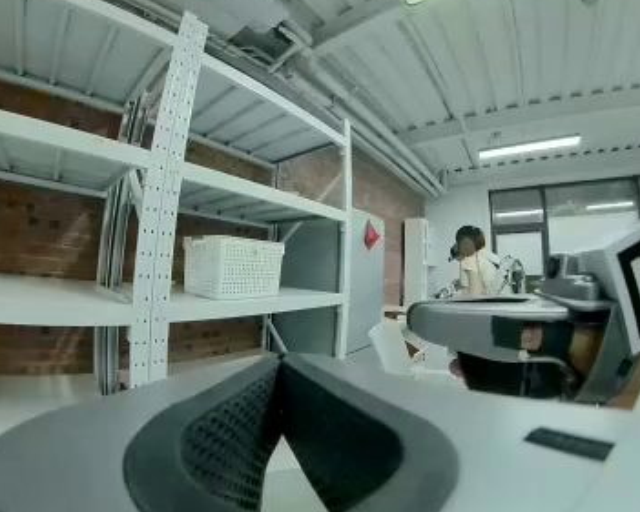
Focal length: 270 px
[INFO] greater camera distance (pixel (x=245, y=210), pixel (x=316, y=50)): pixel (x=316, y=50)
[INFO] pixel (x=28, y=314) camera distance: 0.41 m
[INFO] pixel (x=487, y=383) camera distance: 0.18 m
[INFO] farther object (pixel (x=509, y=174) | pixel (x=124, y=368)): pixel (x=509, y=174)
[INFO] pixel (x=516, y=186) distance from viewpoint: 4.67 m
